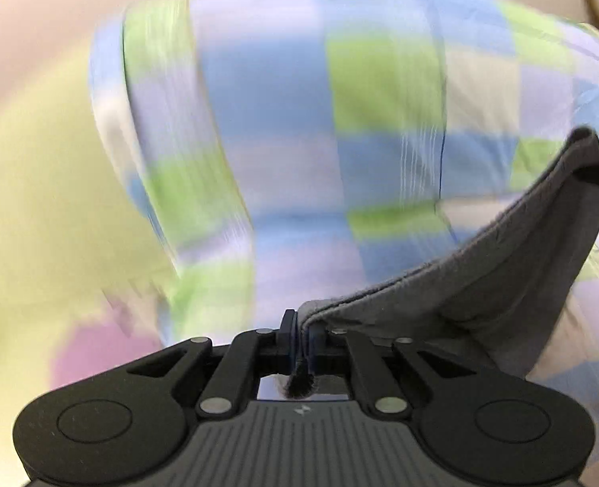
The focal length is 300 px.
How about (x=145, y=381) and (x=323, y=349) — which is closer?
(x=145, y=381)

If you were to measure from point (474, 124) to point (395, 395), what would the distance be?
46.4cm

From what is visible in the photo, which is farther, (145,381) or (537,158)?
(537,158)

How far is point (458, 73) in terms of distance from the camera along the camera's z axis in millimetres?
331

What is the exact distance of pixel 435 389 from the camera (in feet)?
0.200

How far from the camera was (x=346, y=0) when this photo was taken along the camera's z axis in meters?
0.272

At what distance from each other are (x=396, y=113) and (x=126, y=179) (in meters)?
0.404

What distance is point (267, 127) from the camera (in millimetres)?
378

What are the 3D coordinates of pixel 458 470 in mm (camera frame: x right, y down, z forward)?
(29, 41, 36)

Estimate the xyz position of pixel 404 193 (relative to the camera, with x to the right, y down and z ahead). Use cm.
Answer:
(17.1, -8.2, 46.1)

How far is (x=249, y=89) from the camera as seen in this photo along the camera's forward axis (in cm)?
33.8

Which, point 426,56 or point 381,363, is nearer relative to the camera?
point 381,363

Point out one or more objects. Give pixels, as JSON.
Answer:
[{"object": "grey garment", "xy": [512, 268]}]

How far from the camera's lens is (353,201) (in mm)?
468

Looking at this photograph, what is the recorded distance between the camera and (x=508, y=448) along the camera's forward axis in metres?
0.037

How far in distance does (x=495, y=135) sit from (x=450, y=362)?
473 mm

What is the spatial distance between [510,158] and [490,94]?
130 mm

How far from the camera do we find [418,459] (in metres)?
0.041
